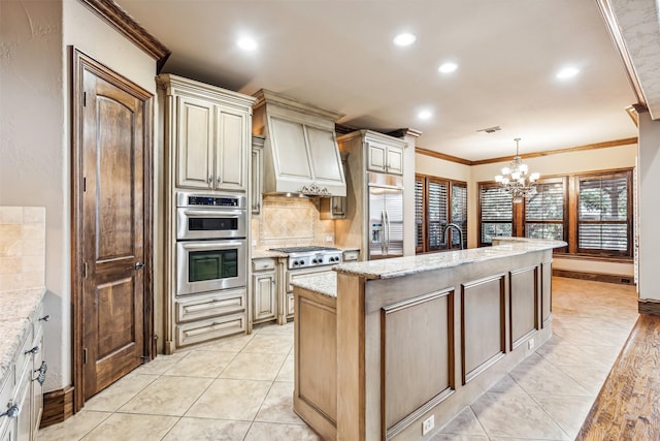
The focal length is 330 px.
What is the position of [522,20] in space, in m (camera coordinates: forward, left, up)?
(2.48, -1.44, 1.50)

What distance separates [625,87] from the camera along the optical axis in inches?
146

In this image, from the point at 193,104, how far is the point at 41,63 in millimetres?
1230

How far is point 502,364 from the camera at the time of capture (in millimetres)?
2535

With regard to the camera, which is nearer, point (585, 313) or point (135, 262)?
point (135, 262)

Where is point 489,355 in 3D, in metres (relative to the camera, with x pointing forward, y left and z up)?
(2.38, -1.15, -0.97)

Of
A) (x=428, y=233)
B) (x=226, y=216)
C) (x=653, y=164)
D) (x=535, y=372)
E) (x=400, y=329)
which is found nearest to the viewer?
(x=400, y=329)

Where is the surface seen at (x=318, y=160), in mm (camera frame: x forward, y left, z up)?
(4297, 154, 776)

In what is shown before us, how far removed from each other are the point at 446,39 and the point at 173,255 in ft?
9.92

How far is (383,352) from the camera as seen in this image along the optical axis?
162 cm

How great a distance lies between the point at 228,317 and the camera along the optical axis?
344cm

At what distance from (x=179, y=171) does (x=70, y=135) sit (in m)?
1.00

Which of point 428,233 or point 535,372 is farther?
point 428,233

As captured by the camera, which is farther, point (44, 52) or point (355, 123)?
point (355, 123)

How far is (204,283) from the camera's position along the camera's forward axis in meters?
3.24

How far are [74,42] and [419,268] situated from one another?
8.41 feet

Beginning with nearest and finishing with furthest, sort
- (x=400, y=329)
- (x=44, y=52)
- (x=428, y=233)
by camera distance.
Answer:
1. (x=400, y=329)
2. (x=44, y=52)
3. (x=428, y=233)

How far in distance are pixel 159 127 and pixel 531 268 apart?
3.62 meters

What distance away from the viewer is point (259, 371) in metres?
2.77

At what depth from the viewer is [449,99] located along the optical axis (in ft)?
13.5

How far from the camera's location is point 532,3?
7.52ft

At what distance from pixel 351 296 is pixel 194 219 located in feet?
7.06

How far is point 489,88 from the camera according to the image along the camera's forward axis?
376 centimetres
